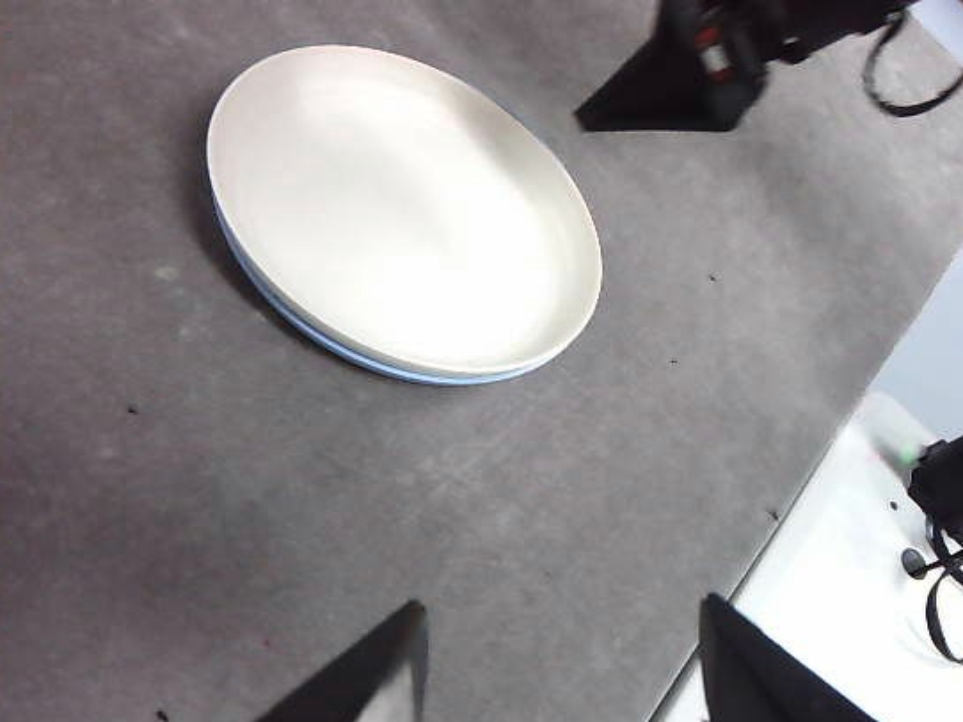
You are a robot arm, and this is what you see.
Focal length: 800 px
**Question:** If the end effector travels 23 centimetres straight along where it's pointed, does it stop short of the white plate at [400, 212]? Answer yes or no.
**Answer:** yes

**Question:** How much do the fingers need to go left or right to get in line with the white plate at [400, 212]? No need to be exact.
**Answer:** 0.09 metres left

